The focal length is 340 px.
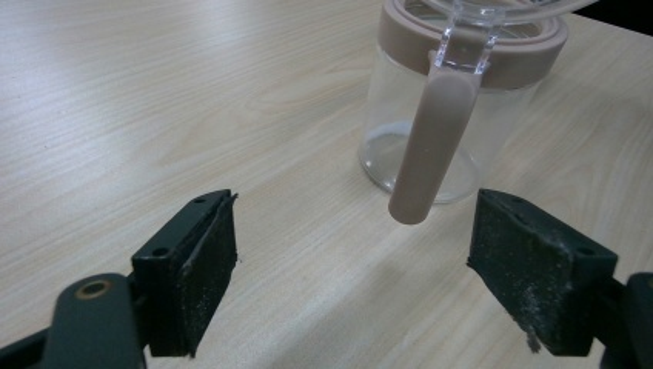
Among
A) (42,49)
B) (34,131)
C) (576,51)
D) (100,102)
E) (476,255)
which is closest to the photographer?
(476,255)

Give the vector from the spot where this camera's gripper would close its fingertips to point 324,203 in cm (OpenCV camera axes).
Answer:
(-1.1, 0.3, 7.4)

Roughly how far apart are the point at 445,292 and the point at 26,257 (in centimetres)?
19.5

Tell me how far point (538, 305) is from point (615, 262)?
18 millimetres

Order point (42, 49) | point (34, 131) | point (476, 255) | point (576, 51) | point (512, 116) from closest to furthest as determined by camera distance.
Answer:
point (476, 255) < point (512, 116) < point (34, 131) < point (42, 49) < point (576, 51)

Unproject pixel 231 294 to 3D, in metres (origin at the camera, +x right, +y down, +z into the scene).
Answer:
(-0.042, 0.049, 0.149)

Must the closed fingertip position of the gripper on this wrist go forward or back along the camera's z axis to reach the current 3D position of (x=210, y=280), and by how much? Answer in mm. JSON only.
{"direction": "back", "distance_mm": 34}

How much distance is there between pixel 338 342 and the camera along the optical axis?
0.452 ft

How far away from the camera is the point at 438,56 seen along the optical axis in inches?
4.69

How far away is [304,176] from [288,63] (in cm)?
13.9

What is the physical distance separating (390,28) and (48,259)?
0.614 ft

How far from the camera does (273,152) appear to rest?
214 millimetres

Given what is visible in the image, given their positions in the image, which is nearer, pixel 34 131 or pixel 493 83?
pixel 493 83

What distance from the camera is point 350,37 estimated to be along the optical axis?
34.2cm

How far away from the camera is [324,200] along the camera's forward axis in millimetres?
190

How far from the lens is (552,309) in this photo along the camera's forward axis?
0.069 meters

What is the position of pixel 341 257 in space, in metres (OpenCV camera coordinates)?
(0.007, 0.036, 0.165)

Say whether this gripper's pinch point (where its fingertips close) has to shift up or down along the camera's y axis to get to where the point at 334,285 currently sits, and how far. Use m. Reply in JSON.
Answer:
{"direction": "down", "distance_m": 0.039}

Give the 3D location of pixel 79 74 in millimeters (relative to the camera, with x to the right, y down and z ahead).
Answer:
(-196, -88, 262)

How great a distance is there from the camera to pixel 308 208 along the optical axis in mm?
185

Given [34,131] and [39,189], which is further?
[34,131]

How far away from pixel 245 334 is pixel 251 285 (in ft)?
0.072

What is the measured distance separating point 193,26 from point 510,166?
31.7 centimetres

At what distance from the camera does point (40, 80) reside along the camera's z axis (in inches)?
9.91

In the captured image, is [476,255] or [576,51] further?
[576,51]

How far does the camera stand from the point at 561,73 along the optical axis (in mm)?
314

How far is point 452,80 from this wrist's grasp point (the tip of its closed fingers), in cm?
5.4
